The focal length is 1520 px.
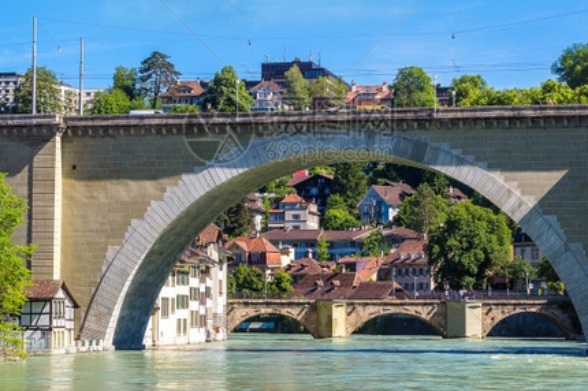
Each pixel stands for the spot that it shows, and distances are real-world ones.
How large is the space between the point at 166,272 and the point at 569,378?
81.0 feet

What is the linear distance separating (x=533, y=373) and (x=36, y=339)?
2007 centimetres

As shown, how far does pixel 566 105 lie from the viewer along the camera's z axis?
55.7m

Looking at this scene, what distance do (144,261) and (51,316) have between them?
14.4ft

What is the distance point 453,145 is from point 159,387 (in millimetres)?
19466

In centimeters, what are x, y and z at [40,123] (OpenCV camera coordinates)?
(-994, -281, 5947)

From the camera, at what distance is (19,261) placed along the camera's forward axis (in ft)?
183

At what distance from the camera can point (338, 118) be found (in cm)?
5762

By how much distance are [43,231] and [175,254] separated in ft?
22.8

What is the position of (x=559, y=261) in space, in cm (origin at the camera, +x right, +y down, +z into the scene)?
(957, 238, 5490)

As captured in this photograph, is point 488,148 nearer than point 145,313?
Yes

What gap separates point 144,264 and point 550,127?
676 inches

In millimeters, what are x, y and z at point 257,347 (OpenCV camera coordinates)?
(-1839, 7720, 77458)

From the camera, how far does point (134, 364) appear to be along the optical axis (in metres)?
52.5

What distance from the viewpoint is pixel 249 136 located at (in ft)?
192

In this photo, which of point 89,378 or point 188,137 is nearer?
point 89,378

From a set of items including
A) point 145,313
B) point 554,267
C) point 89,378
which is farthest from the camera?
point 145,313

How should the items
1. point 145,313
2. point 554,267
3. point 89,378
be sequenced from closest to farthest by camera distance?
point 89,378, point 554,267, point 145,313

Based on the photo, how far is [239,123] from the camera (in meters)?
58.3

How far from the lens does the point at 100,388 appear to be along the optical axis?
3923 centimetres

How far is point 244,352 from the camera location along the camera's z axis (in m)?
69.9

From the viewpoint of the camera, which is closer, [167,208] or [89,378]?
[89,378]

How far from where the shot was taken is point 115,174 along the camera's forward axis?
59.5m
